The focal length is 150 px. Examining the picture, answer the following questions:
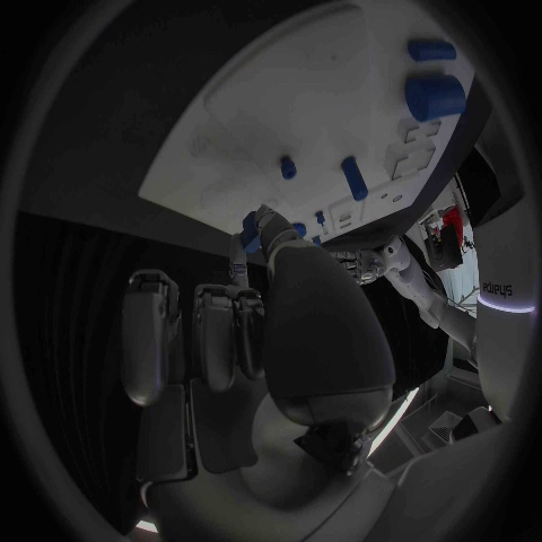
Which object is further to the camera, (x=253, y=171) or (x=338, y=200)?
(x=338, y=200)

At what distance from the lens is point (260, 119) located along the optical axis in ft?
0.29

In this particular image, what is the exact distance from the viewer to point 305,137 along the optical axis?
107 mm

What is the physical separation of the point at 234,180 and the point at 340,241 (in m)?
0.38

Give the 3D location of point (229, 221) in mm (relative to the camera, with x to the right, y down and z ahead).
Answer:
(-57, -59, 222)

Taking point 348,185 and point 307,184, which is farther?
point 348,185

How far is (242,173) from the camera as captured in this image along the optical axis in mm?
147

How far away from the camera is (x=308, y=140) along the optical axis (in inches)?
4.32

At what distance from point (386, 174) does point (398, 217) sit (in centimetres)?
26.6

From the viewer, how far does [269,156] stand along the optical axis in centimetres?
11.9

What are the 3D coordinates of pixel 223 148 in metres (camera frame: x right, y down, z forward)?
(-0.040, -0.087, 0.115)

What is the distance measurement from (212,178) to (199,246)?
6.01 inches

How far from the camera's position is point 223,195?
17.0cm

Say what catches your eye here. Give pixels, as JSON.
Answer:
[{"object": "board", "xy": [306, 102]}]

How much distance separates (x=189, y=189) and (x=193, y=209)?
0.03 meters

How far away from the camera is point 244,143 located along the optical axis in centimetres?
10.3

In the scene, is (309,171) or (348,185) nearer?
(309,171)

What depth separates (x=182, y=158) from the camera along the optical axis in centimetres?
11.0
